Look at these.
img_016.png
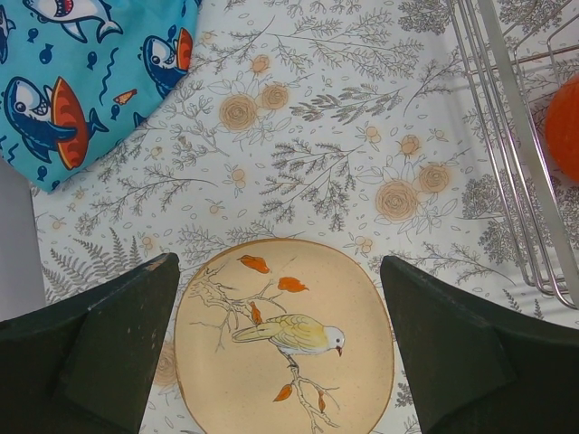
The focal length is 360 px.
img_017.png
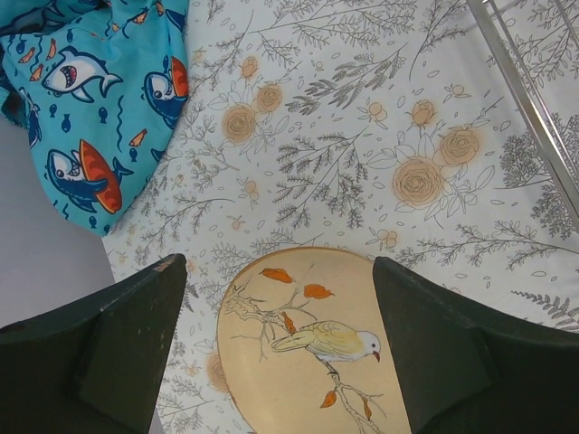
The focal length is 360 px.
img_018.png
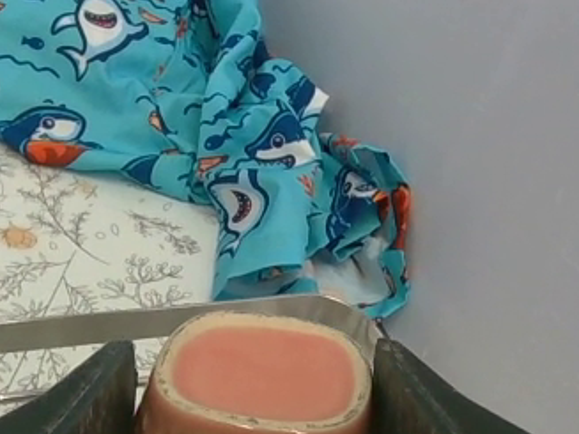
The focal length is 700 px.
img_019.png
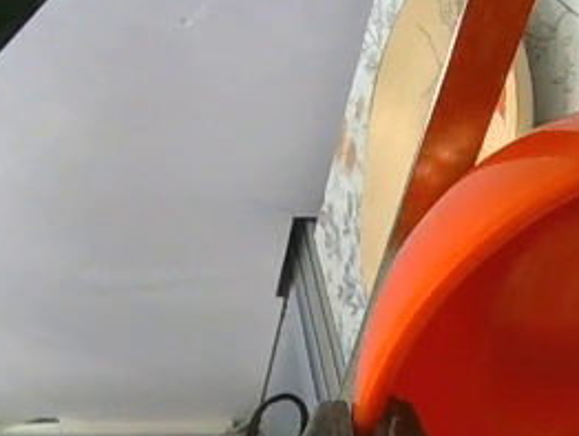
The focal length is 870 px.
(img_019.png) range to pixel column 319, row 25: 68 cm
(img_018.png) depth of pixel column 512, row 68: 36 cm
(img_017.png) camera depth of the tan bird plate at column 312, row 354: 33 cm
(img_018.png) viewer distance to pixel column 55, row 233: 42 cm
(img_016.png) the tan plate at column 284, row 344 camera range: 33 cm
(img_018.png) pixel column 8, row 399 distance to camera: 31 cm
